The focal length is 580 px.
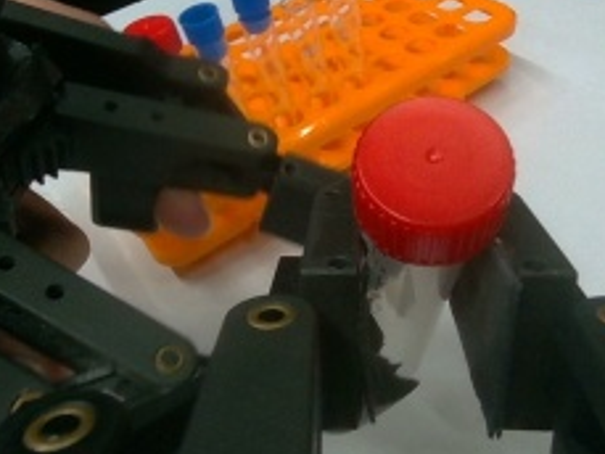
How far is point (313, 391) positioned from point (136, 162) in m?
0.121

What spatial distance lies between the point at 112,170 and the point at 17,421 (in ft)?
0.379

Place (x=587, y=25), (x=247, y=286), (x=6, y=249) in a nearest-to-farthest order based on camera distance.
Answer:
(x=6, y=249) → (x=247, y=286) → (x=587, y=25)

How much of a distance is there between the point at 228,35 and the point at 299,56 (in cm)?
5.7

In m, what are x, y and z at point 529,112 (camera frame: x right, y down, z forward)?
(0.135, -0.068, 0.326)

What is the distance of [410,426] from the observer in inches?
8.64

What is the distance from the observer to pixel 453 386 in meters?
0.226

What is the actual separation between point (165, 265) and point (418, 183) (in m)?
0.219

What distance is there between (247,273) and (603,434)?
23.1 cm

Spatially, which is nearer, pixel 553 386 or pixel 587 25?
pixel 553 386

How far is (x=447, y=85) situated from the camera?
323 millimetres

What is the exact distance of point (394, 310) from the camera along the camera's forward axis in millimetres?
94

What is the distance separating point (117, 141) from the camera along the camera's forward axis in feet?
0.522

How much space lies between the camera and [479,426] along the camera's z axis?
0.214m

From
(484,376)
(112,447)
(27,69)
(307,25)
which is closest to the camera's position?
(112,447)

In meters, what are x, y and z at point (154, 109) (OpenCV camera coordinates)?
(-0.040, -0.032, 0.161)

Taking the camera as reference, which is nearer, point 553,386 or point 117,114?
point 553,386

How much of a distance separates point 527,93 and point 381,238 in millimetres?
298

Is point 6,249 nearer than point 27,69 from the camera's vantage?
Yes

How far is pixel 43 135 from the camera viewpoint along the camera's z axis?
0.502ft

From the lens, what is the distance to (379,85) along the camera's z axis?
0.953 ft

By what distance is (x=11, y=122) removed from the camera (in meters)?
0.143

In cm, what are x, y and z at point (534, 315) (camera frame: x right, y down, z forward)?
(3.0, 1.2, 7.3)
